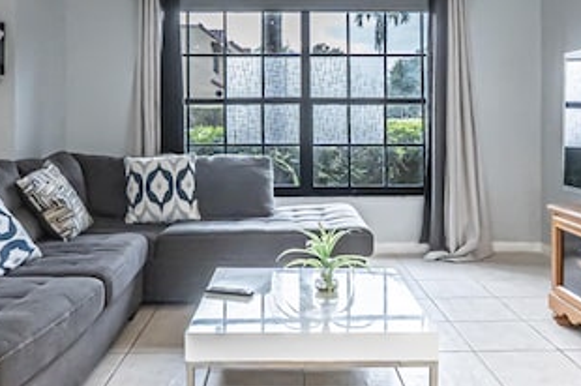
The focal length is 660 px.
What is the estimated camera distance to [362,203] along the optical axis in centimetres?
526

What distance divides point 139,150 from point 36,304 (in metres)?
2.74

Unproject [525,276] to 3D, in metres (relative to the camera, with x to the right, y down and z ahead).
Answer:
(1.59, 0.55, 4.55)

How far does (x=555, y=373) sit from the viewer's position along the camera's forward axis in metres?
2.91

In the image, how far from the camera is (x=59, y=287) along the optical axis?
2644 millimetres

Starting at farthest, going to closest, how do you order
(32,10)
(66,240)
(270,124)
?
(270,124) > (32,10) > (66,240)

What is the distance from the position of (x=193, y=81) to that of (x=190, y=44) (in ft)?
0.98

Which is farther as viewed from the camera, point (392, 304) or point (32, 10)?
point (32, 10)

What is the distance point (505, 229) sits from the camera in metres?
5.28

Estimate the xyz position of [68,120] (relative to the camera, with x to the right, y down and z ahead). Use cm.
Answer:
(-174, -58, 520)

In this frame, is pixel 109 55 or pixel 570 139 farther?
pixel 109 55

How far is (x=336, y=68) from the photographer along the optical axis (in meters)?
5.22

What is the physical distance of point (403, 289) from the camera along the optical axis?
2.94 meters

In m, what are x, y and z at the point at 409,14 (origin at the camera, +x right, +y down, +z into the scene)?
(0.95, -1.43, 5.16)

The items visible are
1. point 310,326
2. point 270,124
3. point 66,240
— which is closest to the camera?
point 310,326

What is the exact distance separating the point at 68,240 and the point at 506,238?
3.32m

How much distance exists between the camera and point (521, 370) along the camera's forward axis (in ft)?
9.69

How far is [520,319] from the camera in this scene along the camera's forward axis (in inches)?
143

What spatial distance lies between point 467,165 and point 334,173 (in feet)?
3.39

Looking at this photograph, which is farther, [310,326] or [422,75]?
[422,75]

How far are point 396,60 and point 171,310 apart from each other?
265 centimetres

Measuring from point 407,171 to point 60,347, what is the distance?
11.3 ft

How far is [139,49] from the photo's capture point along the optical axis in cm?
502
